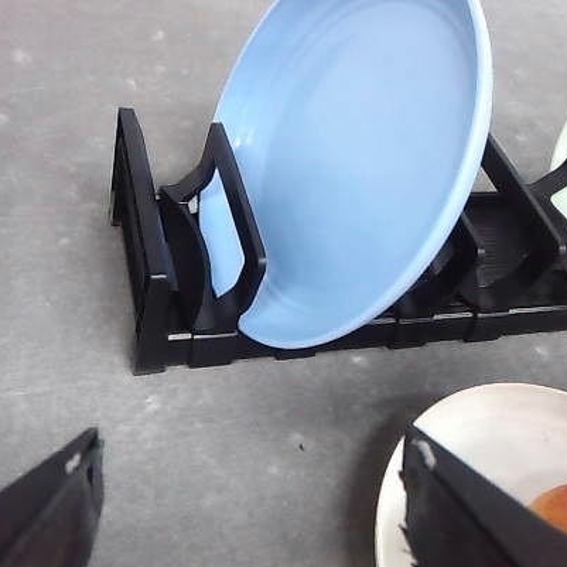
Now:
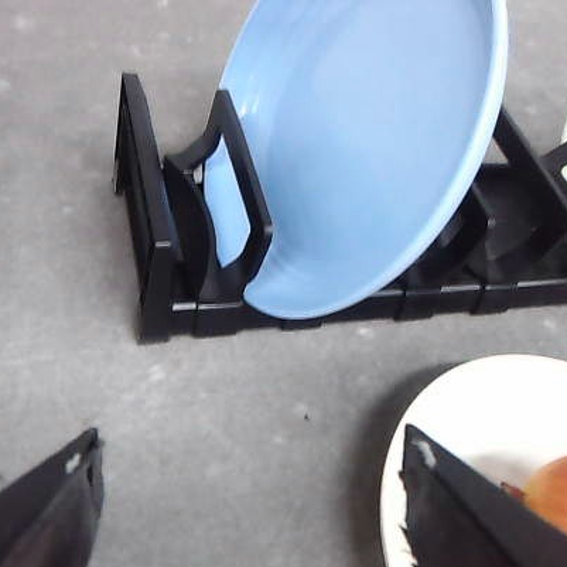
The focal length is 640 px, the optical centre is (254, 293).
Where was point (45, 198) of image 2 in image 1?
[43, 230]
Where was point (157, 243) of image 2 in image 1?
[153, 276]
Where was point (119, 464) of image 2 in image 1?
[115, 496]
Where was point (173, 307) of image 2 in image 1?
[168, 337]
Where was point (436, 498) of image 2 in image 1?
on the gripper
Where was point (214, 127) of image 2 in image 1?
[209, 159]
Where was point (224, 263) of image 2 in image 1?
[218, 294]
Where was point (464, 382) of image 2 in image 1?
[458, 410]
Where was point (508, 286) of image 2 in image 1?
[499, 313]
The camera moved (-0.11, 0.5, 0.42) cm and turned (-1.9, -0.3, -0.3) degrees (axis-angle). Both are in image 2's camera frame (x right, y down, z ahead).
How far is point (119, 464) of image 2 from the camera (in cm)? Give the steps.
In image 1: (115, 496)
Lens distortion: small
With the camera's turn undone = (115, 496) rotated by (1.9, 0.3, 0.3) degrees = (119, 472)
Parallax in y = 472 - 464 = 8 px, too small to triangulate
Depth ≈ 29.6 cm
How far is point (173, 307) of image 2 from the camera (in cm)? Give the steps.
In image 1: (168, 337)
Lens distortion: small
With the camera's turn undone = (168, 337) rotated by (1.9, 0.3, 0.3) degrees = (171, 315)
Parallax in y = 315 - 307 = 8 px, too small to triangulate
Depth ≈ 32.8 cm
